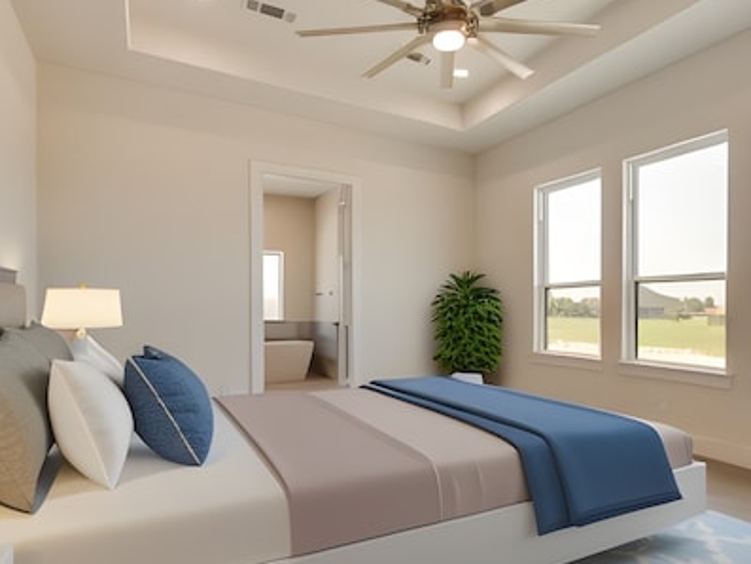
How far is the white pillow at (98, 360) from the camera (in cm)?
252.7
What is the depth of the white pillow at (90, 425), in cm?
154.1
